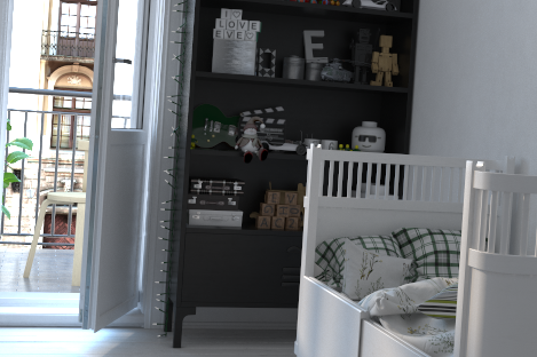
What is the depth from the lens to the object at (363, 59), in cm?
430.7
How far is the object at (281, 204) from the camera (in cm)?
426.8
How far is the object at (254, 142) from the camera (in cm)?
397.6
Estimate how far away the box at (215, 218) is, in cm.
412.9
